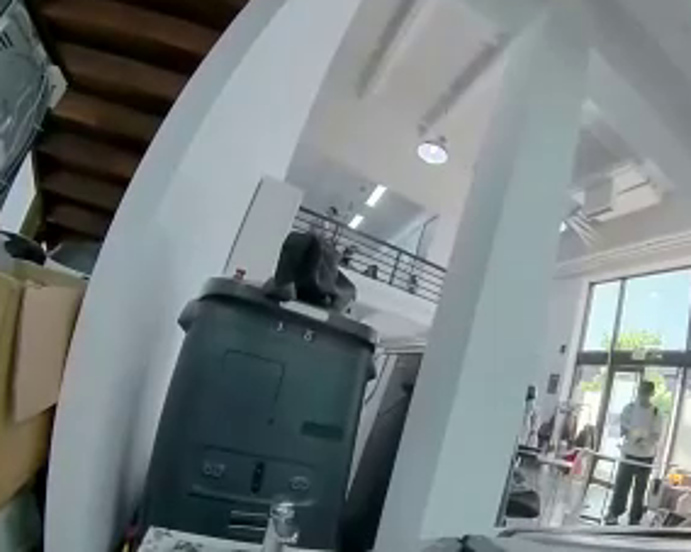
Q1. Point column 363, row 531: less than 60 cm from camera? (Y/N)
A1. N

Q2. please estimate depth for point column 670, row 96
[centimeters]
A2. 130 cm

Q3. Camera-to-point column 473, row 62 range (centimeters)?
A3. 431 cm

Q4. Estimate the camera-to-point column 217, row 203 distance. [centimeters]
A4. 148 cm

